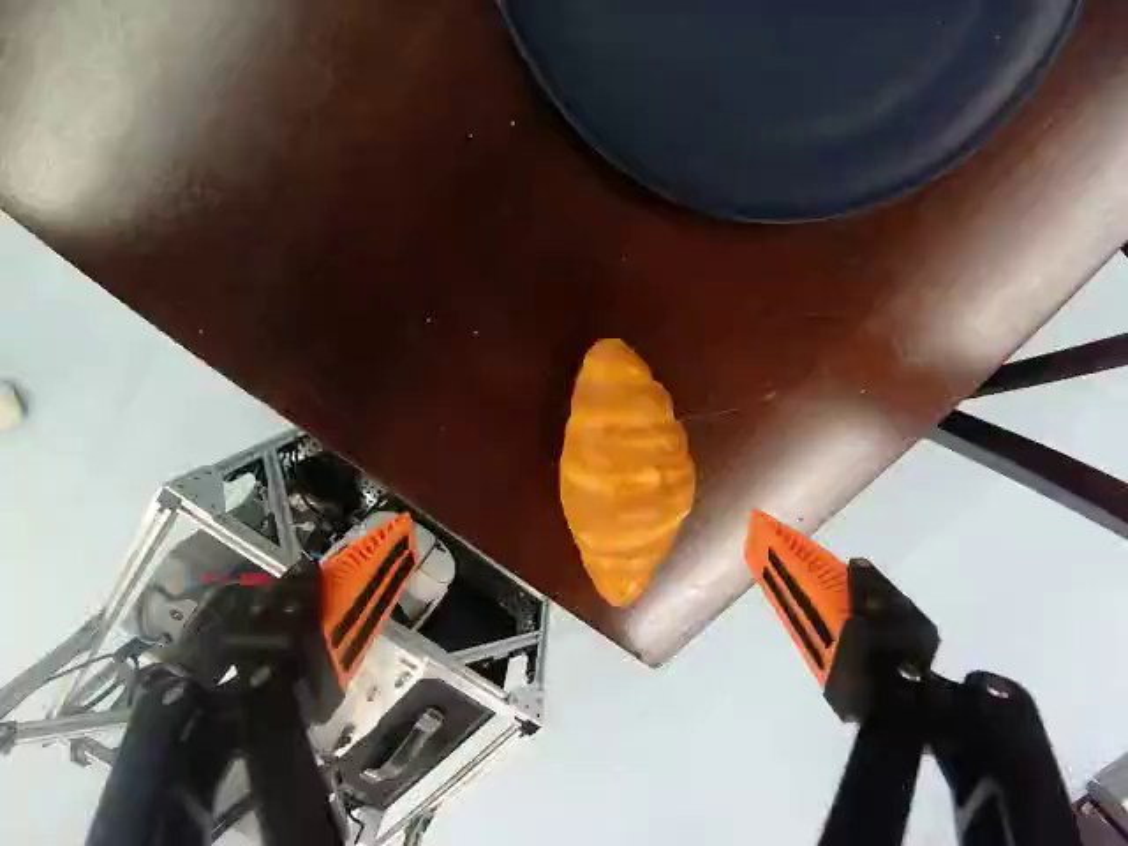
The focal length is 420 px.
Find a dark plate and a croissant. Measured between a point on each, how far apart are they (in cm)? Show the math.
Dark plate: pixel (753, 110), depth ≈ 18.1 cm
Croissant: pixel (624, 459), depth ≈ 19.3 cm
Offset across the image ≈ 16.3 cm
Depth offset = 19.3 - 18.1 = 1.2 cm
Total distance = √(offset across the image² + depth offset²) = √(16.3² + 1.2²) = 16.3 cm
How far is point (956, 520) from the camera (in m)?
1.073
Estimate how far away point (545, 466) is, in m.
0.238
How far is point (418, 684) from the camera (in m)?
0.612
